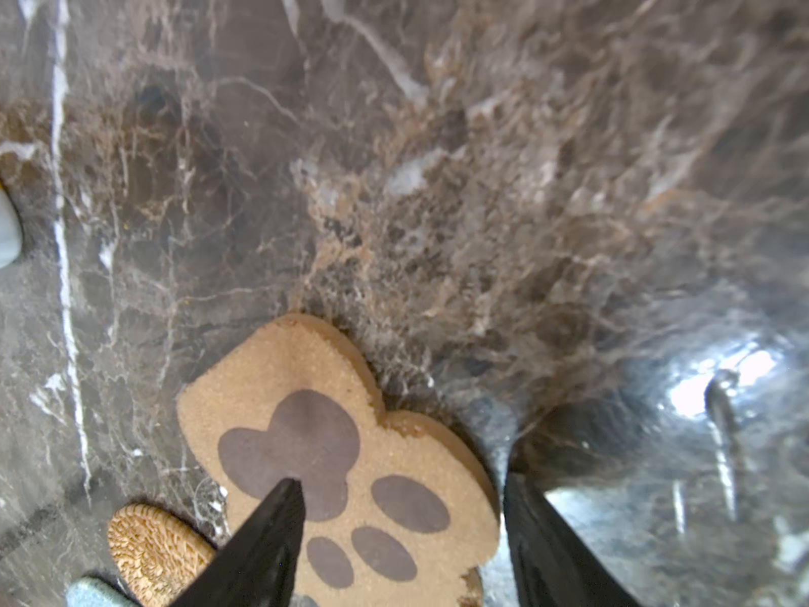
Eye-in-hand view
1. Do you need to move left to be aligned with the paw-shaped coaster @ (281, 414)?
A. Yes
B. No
A
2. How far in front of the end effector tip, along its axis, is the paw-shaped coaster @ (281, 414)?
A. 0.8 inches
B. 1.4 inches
A
